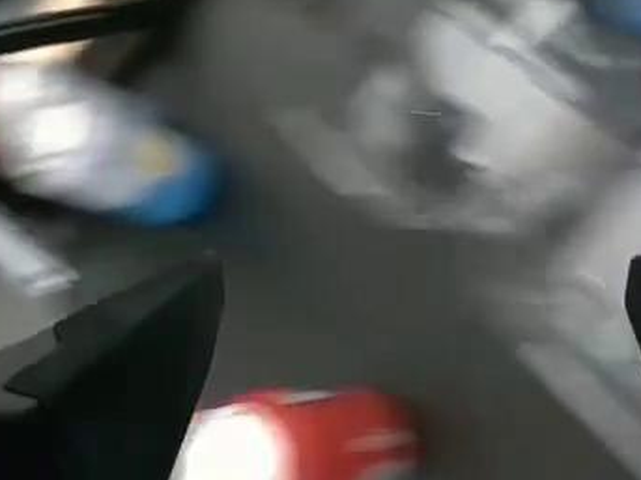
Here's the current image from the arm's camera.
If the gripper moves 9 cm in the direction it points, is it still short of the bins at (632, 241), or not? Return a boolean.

True

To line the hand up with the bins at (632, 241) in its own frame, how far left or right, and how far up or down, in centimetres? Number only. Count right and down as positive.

[13.1, 9.5]

